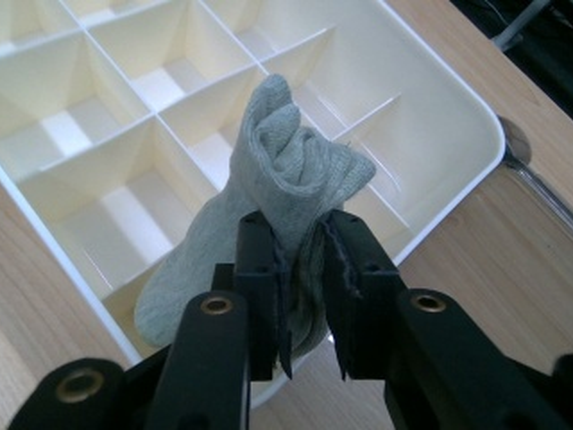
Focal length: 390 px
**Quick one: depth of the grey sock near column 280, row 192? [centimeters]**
8.8

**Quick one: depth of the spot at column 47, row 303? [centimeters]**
17.5

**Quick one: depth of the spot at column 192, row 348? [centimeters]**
5.7

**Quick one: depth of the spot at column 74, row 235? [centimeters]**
18.7

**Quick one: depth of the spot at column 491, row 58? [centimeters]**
34.4

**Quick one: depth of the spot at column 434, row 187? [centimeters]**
23.4

